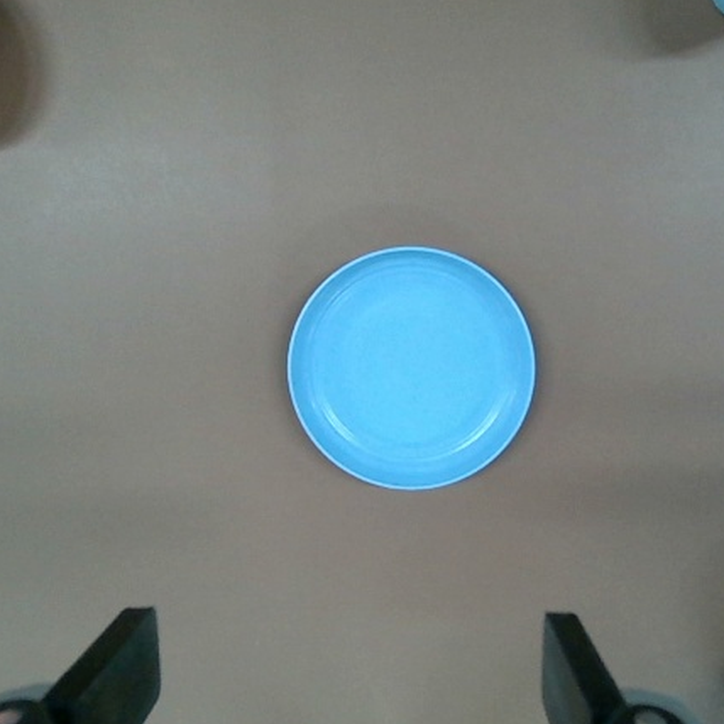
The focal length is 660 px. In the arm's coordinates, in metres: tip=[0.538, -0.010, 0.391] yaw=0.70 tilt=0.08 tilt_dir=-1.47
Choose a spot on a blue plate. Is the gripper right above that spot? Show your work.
Blue plate: at (411, 366)
Where the gripper would land: (403, 377)
Error right in the image ≈ 0.007 m
Error up in the image ≈ 0.010 m
Image right, in the arm's axes = (cos(yaw), sin(yaw)) = (cos(0.70), sin(0.70)) = (0.765, 0.644)
Image up, in the arm's axes = (-sin(yaw), cos(yaw)) = (-0.644, 0.765)
Move = error right × image right + error up × image up = 0.007 × (0.765, 0.644) + 0.010 × (-0.644, 0.765) = (-0.001, 0.012) m
Goal = tip + move = (0.538, -0.010) + (-0.001, 0.012) = (0.537, 0.002) m
Length of the move = √((-0.001)² + 0.012²) = 0.012 m
Lined up (within 0.02 m)? 0.012 < 0.02, so yes
